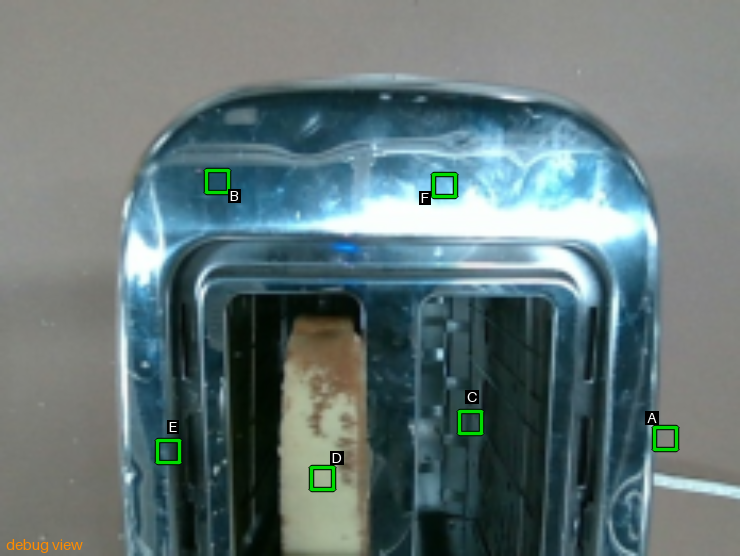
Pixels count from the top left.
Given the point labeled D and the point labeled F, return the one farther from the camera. Depth comparison of the point labeled D and the point labeled F: the farther is the point labeled F.
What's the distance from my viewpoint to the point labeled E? The estimated depth of the point labeled E from the camera is 6.7 in.
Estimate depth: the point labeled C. The point labeled C has a depth from the camera of 10.7 in.
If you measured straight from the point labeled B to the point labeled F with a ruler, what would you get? In the real scene, the point labeled B and the point labeled F are separated by 2.3 in, point to point.
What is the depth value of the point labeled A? Relative to the camera, the point labeled A sits at a depth of 13.8 in.
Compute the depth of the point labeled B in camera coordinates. The z-distance from the camera to the point labeled B is 6.4 in.
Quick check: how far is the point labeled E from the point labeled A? From the point labeled E to the point labeled A it is 11.6 in.
